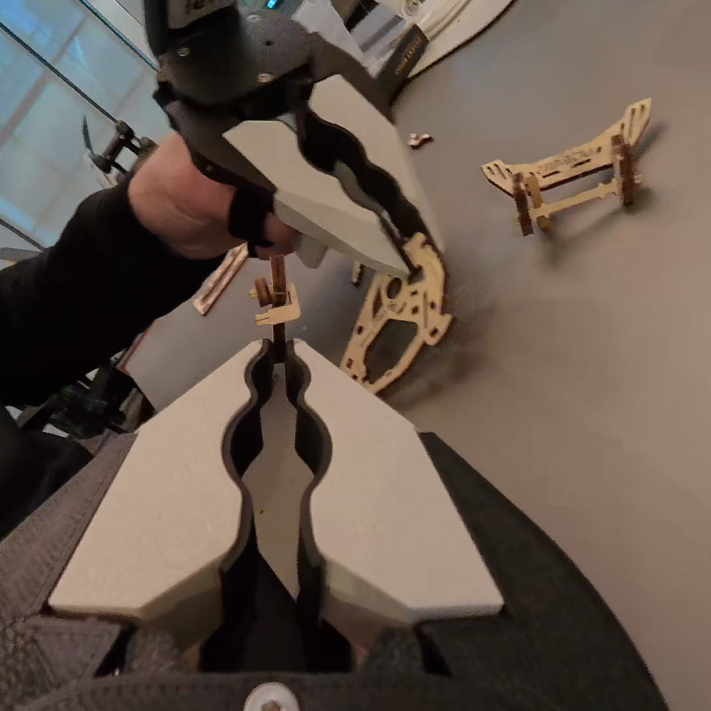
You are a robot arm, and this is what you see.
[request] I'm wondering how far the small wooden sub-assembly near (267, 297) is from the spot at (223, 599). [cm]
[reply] 8.4 centimetres
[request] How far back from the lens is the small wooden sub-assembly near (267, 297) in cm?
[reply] 13.1 centimetres
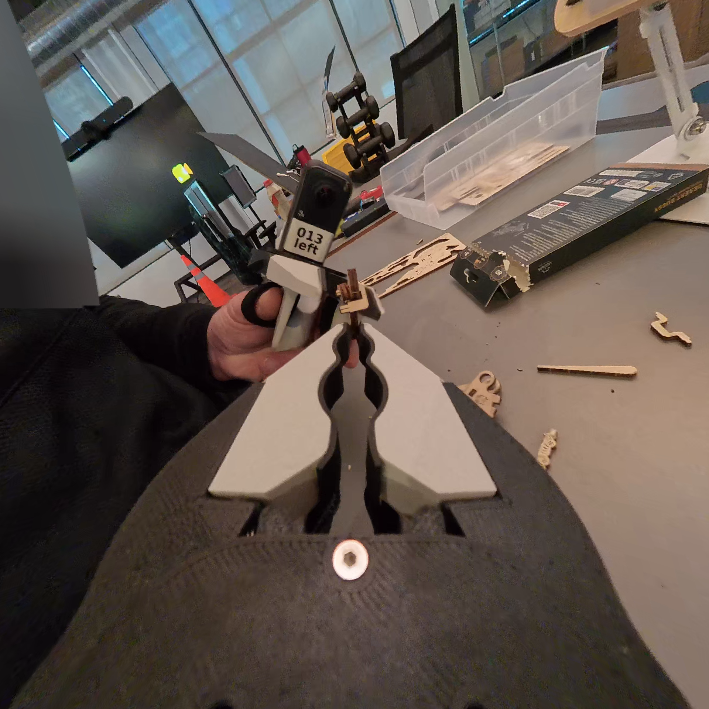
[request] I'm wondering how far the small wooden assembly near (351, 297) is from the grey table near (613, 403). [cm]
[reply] 17.6 centimetres
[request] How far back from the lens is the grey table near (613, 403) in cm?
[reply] 18.1 centimetres
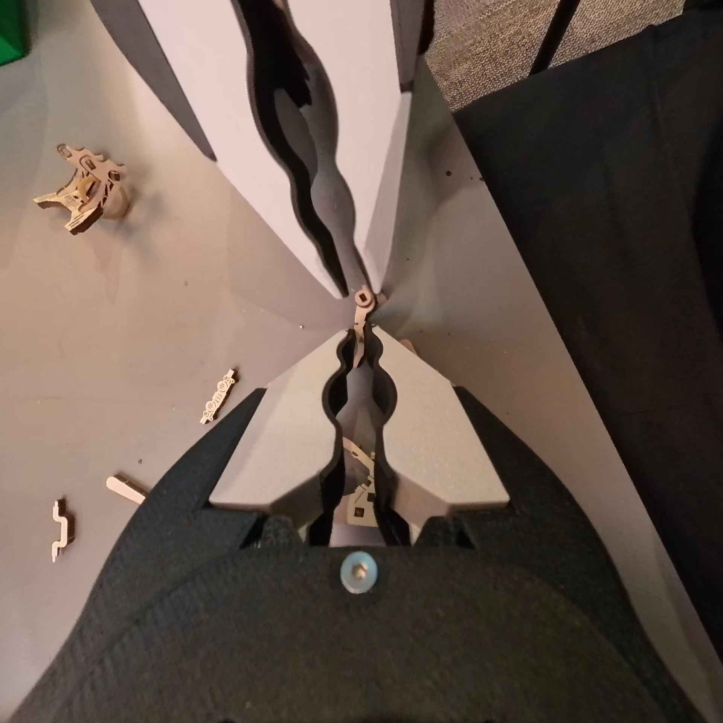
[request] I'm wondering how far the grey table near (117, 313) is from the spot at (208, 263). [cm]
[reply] 6.1 centimetres
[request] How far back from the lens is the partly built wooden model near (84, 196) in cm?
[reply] 15.8 centimetres
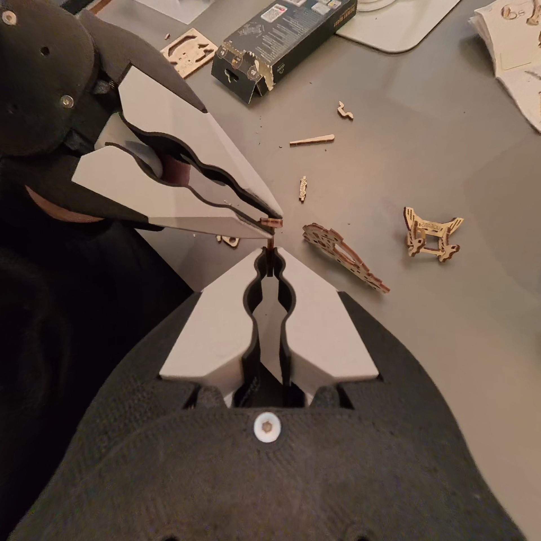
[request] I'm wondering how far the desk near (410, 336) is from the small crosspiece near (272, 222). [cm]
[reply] 16.6 centimetres
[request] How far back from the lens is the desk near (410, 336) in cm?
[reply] 20.0 centimetres
